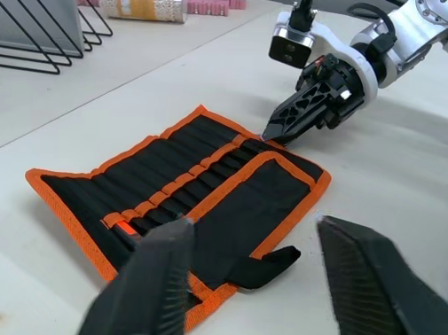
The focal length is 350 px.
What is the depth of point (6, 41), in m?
0.480
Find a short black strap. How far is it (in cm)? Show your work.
Position in the image: (250, 274)
Edges: (226, 279), (295, 261)
Apparent size = sqrt((295 - 226)**2 + (279 - 261)**2) = 71 px
True size ~ 4.8 cm
Distance = focal length * true size / apparent size = 350 * 4.8 / 71 = 23.7 cm
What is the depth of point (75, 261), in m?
0.225
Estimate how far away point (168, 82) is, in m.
0.424
